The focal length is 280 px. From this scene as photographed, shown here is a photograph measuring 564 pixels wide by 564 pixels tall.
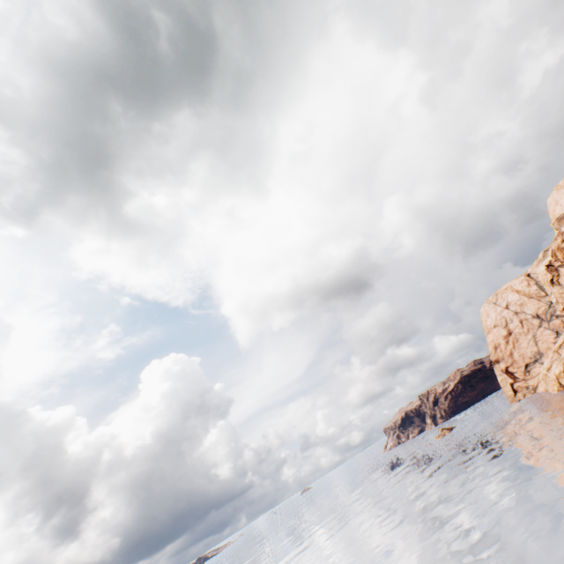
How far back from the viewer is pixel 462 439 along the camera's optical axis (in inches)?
2940

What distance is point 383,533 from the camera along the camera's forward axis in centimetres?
4388

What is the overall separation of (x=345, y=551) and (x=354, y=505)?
3646 centimetres

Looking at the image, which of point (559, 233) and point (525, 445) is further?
point (559, 233)

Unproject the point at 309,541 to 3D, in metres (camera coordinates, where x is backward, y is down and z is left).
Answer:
(-69.12, 63.62, -6.80)

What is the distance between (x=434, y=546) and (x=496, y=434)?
39.5 m

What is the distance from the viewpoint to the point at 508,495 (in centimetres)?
3147

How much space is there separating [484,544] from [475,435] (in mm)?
54156

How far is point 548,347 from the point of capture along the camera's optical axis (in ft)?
258

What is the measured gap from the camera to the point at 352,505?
79062mm

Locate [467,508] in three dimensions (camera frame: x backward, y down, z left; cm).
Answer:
(-3488, 2795, -2294)

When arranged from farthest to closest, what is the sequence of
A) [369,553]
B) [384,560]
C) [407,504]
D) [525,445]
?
[407,504]
[525,445]
[369,553]
[384,560]

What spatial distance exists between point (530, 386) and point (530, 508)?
6716cm

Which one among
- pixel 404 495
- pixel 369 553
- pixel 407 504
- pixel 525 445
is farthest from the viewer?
pixel 404 495

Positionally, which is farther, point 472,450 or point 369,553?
point 472,450

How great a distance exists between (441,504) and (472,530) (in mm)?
14107

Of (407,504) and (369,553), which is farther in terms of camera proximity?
(407,504)

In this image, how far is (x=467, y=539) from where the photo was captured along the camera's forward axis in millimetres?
28281

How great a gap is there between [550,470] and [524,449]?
12315mm

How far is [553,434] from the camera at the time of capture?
4034 cm

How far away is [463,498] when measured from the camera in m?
38.3

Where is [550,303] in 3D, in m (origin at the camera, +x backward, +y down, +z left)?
(-79.19, 6.06, -75.35)

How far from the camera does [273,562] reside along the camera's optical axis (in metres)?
71.0
